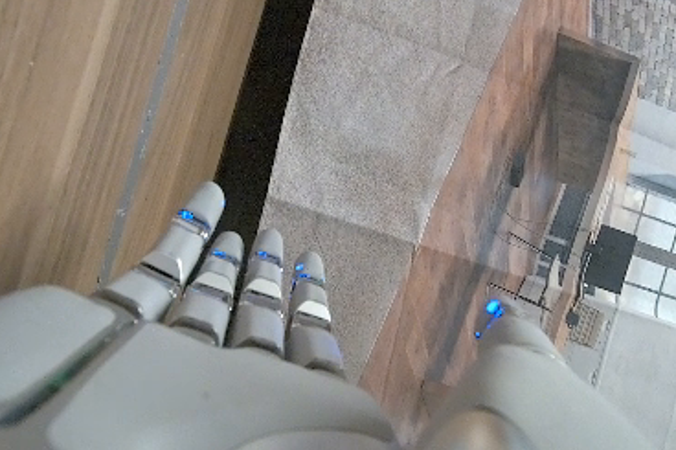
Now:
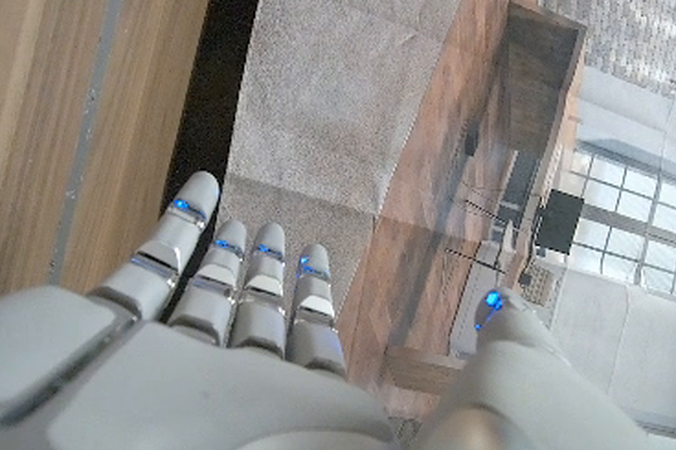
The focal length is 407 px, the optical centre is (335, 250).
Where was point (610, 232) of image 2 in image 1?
[666, 272]
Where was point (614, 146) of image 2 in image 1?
[670, 181]
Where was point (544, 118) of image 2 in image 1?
[594, 151]
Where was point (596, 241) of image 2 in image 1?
[650, 282]
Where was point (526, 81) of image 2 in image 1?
[575, 113]
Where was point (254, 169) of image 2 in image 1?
[294, 193]
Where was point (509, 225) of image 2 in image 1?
[556, 260]
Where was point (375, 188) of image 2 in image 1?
[415, 216]
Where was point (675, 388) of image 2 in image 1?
out of view
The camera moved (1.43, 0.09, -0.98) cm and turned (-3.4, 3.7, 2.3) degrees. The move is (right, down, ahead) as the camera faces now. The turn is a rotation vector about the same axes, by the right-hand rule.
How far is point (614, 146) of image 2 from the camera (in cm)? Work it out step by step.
Same point in image 1: (670, 181)
Lens distortion: small, but non-square pixels can throw off triangulation
Depth by eye ≈ 58.2 cm
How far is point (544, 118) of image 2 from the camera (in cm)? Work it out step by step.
Same point in image 1: (594, 151)
Lens distortion: small, but non-square pixels can throw off triangulation
Depth by eye ≈ 55.9 cm
